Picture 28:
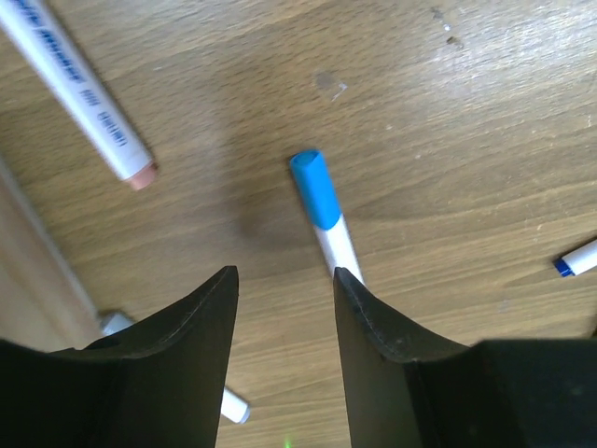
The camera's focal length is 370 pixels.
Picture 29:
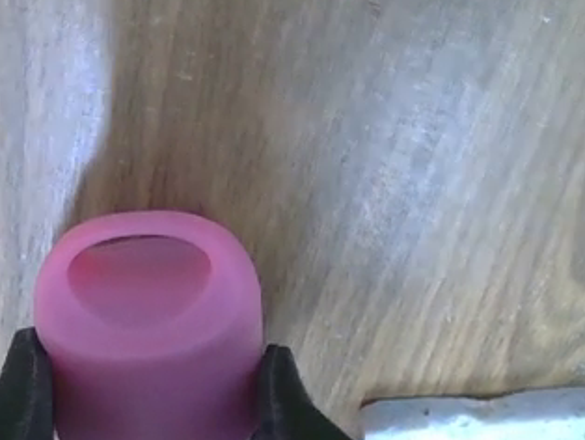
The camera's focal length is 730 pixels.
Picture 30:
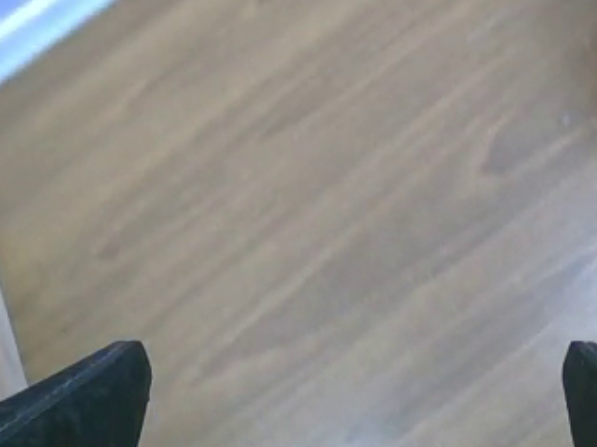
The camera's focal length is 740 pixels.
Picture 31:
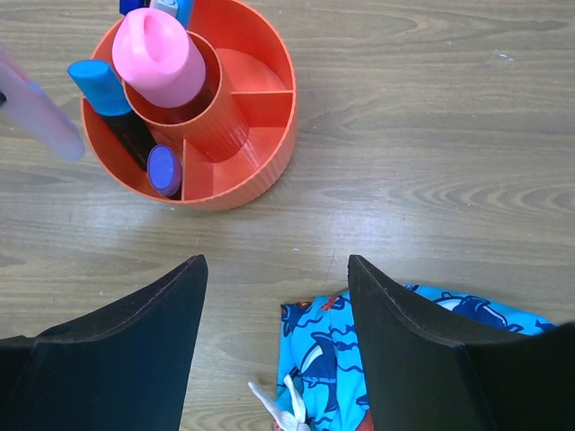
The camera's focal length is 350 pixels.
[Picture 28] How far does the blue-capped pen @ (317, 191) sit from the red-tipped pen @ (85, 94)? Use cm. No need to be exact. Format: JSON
{"result_cm": 8}
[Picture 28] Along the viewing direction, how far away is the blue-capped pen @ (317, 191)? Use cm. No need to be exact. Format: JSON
{"result_cm": 14}
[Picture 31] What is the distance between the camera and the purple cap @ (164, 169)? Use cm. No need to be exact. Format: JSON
{"result_cm": 20}
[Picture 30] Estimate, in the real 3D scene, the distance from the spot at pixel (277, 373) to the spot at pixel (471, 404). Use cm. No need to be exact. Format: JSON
{"result_cm": 10}
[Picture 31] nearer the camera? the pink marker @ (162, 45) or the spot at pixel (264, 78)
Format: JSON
{"result": "pink marker @ (162, 45)"}
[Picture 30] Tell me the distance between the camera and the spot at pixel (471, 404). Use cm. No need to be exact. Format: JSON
{"result_cm": 36}
